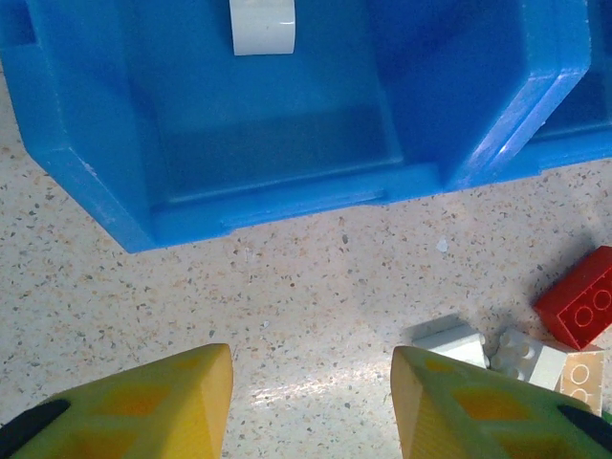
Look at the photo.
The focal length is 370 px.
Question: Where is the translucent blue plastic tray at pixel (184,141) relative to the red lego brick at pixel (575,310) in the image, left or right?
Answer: Left.

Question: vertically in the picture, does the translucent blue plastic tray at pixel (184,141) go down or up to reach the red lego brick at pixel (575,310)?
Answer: Down.

